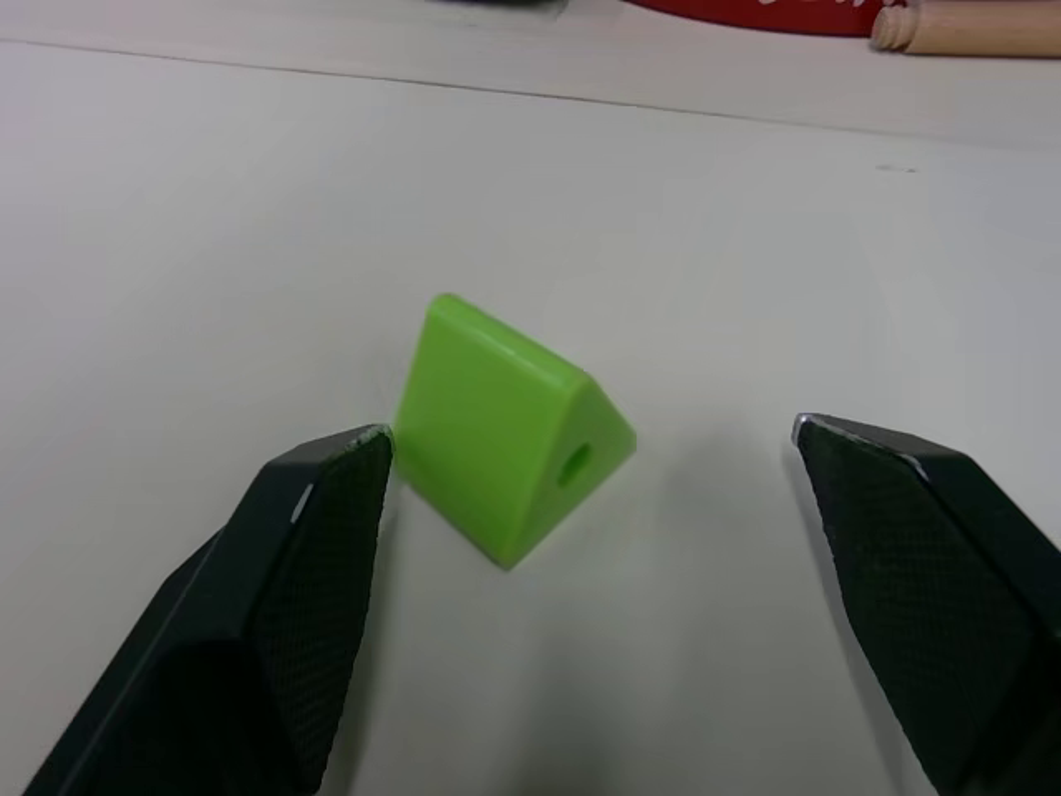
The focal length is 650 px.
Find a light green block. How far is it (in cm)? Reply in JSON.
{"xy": [499, 423], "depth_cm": 9.8}
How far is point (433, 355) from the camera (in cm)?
10.3
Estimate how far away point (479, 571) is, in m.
0.110
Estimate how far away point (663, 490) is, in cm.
12.1
